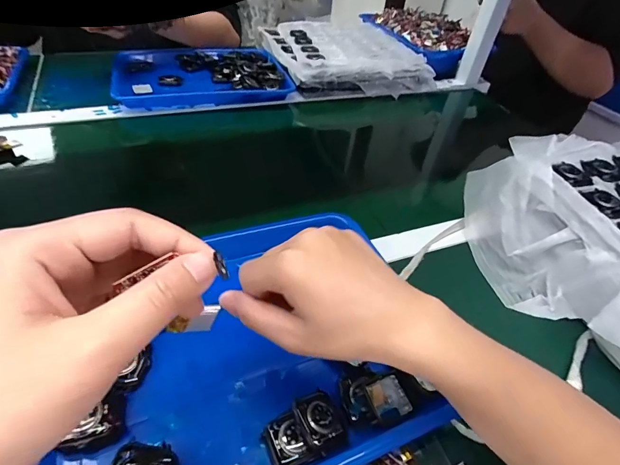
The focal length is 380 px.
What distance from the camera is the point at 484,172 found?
50.8 centimetres

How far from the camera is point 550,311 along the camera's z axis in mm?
410

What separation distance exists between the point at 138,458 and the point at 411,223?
3.016 feet

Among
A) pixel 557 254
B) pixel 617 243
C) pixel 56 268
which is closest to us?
pixel 56 268

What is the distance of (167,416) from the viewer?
29.2cm

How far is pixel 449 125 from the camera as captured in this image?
0.939 metres

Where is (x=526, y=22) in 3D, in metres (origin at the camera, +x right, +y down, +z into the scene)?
(0.468, -0.454, 0.815)

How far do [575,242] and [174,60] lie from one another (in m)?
0.789

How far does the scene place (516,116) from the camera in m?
0.867

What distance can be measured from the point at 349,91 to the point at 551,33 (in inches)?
17.64

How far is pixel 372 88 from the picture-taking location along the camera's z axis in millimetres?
772

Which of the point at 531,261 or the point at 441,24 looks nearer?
the point at 531,261

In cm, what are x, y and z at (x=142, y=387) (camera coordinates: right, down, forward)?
(-13.2, 12.3, 29.9)

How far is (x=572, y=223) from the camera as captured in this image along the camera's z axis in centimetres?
40.1

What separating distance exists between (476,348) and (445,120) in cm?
82.0

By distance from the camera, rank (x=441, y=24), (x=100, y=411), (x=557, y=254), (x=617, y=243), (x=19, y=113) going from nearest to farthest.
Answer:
(x=100, y=411)
(x=617, y=243)
(x=557, y=254)
(x=19, y=113)
(x=441, y=24)

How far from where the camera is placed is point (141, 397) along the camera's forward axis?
29.5cm

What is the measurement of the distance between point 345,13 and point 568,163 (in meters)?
1.679

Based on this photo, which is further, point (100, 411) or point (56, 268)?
point (100, 411)

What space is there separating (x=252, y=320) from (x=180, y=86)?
0.649 meters

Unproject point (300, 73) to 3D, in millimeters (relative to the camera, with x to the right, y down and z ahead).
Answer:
(-19, -312, 740)

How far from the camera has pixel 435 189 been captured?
1.004 metres

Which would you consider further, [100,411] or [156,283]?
[100,411]
